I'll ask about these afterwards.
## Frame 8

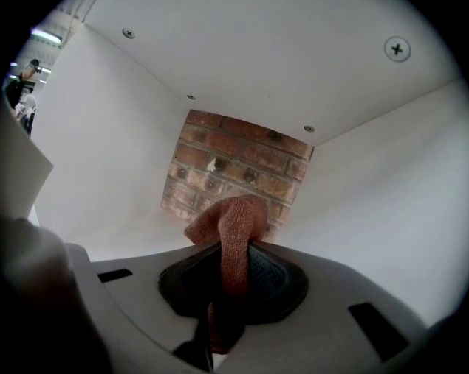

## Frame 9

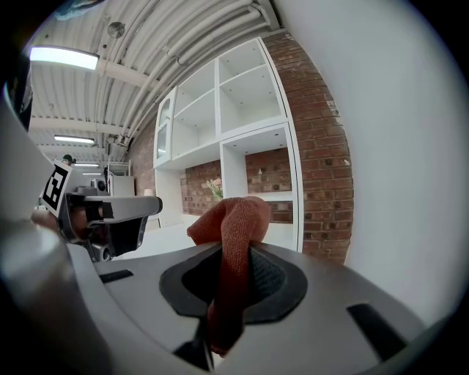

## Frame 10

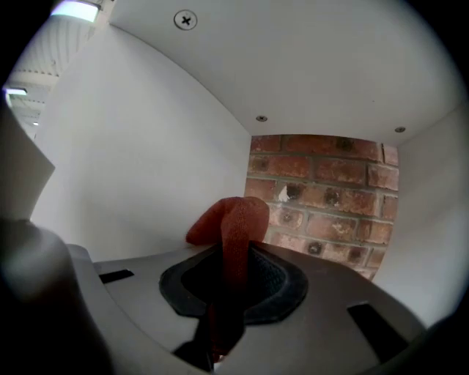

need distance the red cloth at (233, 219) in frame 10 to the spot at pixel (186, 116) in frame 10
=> approximately 101 mm
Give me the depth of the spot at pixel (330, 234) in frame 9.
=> approximately 492 mm
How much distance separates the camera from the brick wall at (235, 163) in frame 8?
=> approximately 279 mm
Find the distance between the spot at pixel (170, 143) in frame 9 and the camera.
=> approximately 666 mm
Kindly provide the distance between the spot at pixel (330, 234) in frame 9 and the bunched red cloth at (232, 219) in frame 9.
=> approximately 721 mm
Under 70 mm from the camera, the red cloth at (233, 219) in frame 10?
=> no
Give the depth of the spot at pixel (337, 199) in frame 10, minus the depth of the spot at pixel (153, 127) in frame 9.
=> -1452 mm
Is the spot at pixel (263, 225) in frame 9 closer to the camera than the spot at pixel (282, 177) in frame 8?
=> yes
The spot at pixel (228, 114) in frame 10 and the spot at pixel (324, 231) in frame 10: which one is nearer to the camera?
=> the spot at pixel (228, 114) in frame 10
